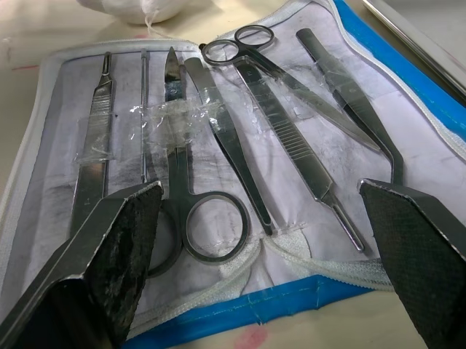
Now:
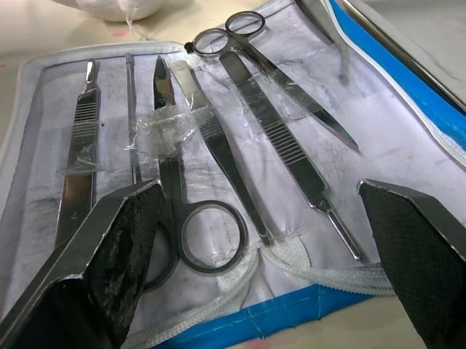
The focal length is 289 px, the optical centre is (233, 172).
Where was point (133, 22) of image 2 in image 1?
[153, 23]
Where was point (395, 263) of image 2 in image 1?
on the gripper
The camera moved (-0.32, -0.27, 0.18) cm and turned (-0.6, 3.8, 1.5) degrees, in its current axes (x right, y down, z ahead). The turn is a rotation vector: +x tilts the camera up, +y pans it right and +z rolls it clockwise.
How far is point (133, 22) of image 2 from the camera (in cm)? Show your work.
In image 1: (153, 23)
Lens distortion: small
Without the rotation = (153, 23) rotated by (0.6, -3.8, -1.5) degrees = (127, 18)
Shift in x = 127 − 133 = -6 px, too small to triangulate
Depth by eye ≈ 19.4 cm
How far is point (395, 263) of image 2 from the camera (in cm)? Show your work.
In image 1: it moves with the camera, so can't triangulate
Depth by eye ≈ 7.7 cm
